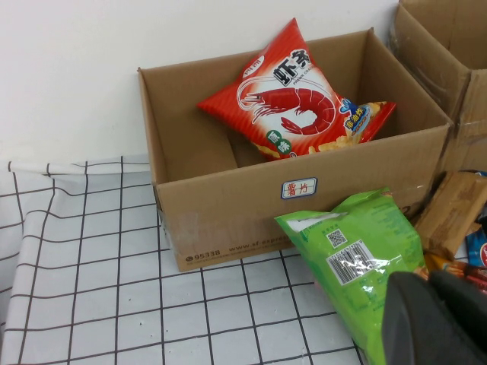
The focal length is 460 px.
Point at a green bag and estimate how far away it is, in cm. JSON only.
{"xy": [354, 243], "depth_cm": 42.8}
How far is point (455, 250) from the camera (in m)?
0.490
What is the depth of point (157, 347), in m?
0.481
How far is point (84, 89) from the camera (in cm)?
59.4
